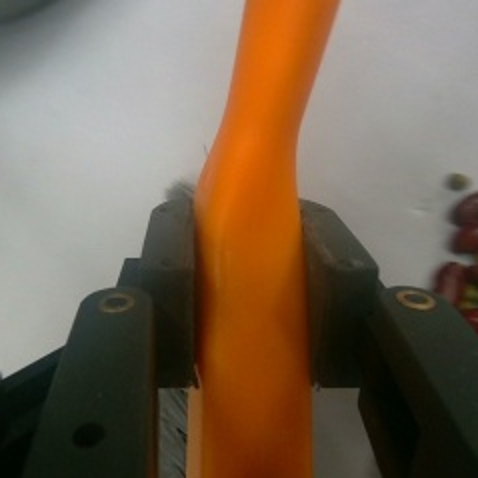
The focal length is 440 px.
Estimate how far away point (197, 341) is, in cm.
8.2
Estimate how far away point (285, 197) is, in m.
0.08
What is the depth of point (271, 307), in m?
0.08
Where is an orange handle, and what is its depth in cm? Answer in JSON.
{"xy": [251, 405], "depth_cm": 7.6}
